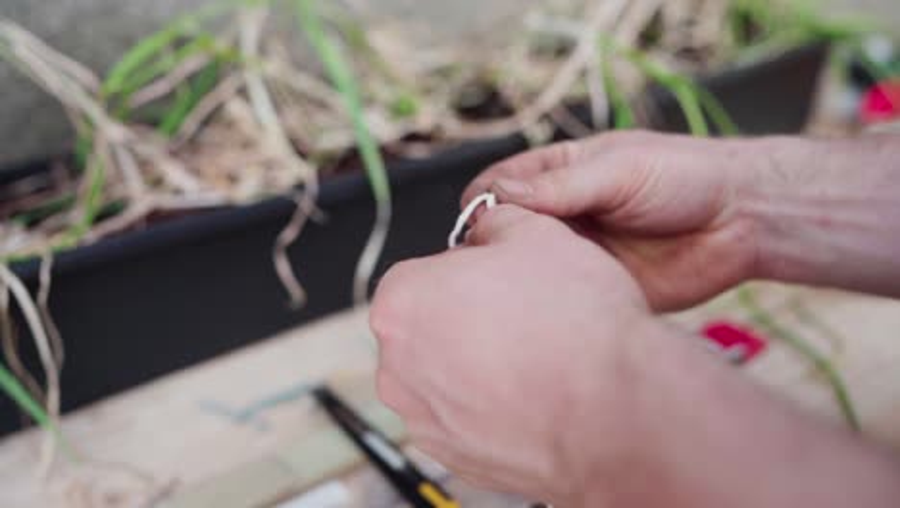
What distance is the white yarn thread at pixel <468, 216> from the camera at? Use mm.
Looks like 431 mm.
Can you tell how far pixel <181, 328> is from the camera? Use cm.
Roughly 52.0 cm from the viewpoint.
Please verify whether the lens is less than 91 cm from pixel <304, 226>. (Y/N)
Y
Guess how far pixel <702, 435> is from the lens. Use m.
0.338 m.
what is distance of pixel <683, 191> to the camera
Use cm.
Depth: 48.2 cm.
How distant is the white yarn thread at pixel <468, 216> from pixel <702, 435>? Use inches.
approx 5.1 in
